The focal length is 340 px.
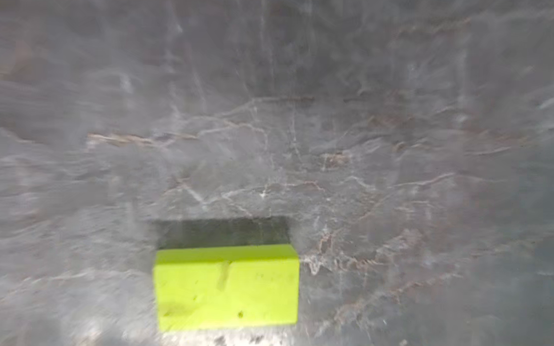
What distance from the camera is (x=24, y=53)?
0.372 feet

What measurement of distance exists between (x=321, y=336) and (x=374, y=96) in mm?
104

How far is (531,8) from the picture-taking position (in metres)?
0.16

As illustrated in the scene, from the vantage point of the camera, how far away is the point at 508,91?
16.0 centimetres

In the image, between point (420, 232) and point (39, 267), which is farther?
point (420, 232)

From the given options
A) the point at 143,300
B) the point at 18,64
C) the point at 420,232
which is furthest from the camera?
the point at 420,232

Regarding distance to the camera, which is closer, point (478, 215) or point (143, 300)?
point (143, 300)

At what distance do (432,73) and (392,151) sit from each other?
1.22 inches

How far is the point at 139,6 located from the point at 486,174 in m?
0.16

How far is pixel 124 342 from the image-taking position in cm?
14.0

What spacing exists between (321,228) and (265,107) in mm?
55

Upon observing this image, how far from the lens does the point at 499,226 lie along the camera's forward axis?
172 mm

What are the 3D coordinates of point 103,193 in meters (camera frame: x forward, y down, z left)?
(0.128, 0.008, 0.072)

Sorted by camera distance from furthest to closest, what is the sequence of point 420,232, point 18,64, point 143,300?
point 420,232
point 143,300
point 18,64

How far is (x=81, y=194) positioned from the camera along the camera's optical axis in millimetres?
126

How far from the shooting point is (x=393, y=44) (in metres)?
0.15

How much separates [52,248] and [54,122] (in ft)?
0.17

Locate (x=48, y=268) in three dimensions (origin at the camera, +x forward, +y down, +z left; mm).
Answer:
(127, 39, 100)

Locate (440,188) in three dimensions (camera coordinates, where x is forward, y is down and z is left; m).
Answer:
(0.162, 0.008, -0.068)

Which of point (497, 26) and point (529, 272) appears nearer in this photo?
point (497, 26)

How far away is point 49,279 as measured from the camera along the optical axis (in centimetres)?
12.8

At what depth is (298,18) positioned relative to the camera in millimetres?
135

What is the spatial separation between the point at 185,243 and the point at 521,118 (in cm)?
14.8
